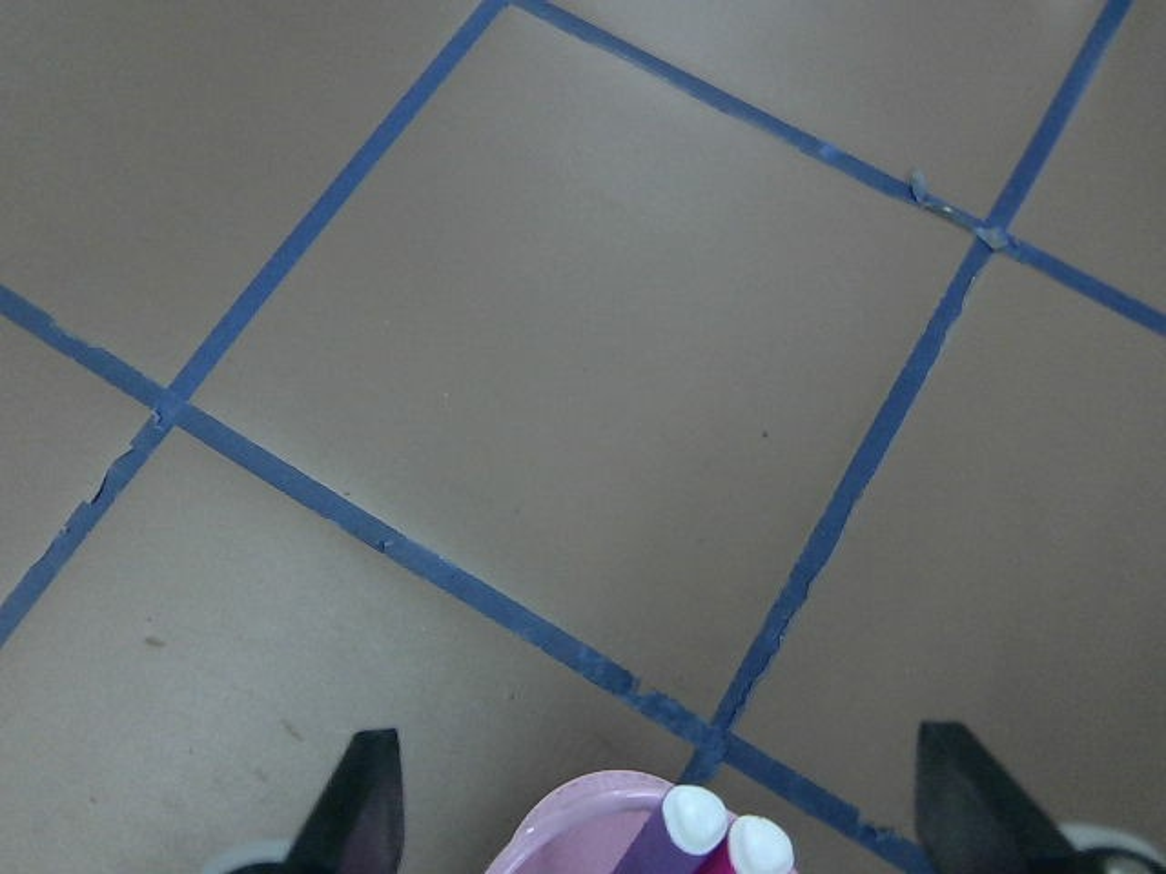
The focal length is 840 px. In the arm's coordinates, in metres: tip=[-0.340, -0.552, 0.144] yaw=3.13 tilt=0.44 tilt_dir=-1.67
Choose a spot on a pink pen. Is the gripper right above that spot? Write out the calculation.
Pink pen: at (755, 847)
Going straight down, the gripper lands at: (611, 735)
Error right in the image ≈ 0.027 m
Error up in the image ≈ -0.025 m
Image right, in the arm's axes = (cos(yaw), sin(yaw)) = (cos(3.13), sin(3.13)) = (-1.000, 0.012)
Image up, in the arm's axes = (-sin(yaw), cos(yaw)) = (-0.012, -1.000)
Move = error right × image right + error up × image up = 0.027 × (-1.000, 0.012) + (-0.025) × (-0.012, -1.000) = (-0.027, 0.025) m
Goal = tip + move = (-0.340, -0.552) + (-0.027, 0.025) = (-0.367, -0.527) m
Length of the move = √((-0.027)² + 0.025²) = 0.037 m
Lined up (within 0.02 m)? 0.037 ≥ 0.02, so no
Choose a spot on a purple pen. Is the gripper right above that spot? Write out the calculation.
Purple pen: at (685, 827)
Going straight down, the gripper lands at: (611, 735)
Error right in the image ≈ 0.011 m
Error up in the image ≈ -0.020 m
Image right, in the arm's axes = (cos(yaw), sin(yaw)) = (cos(3.13), sin(3.13)) = (-1.000, 0.012)
Image up, in the arm's axes = (-sin(yaw), cos(yaw)) = (-0.012, -1.000)
Move = error right × image right + error up × image up = 0.011 × (-1.000, 0.012) + (-0.020) × (-0.012, -1.000) = (-0.011, 0.020) m
Goal = tip + move = (-0.340, -0.552) + (-0.011, 0.020) = (-0.351, -0.532) m
Length of the move = √((-0.011)² + 0.020²) = 0.023 m
Lined up (within 0.02 m)? 0.023 ≥ 0.02, so no
